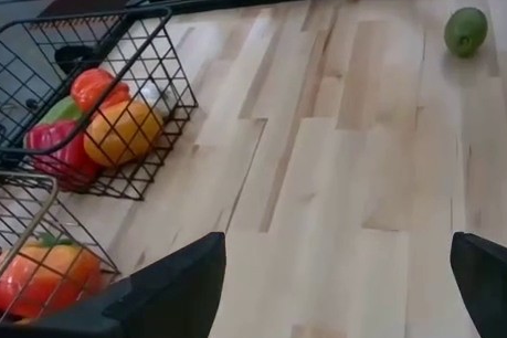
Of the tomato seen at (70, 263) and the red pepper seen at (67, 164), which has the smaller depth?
The tomato
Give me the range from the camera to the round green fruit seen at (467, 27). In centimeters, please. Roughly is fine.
40 cm
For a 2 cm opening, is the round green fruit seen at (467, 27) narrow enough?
No
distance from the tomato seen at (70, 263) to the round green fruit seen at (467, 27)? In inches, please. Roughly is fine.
18 in
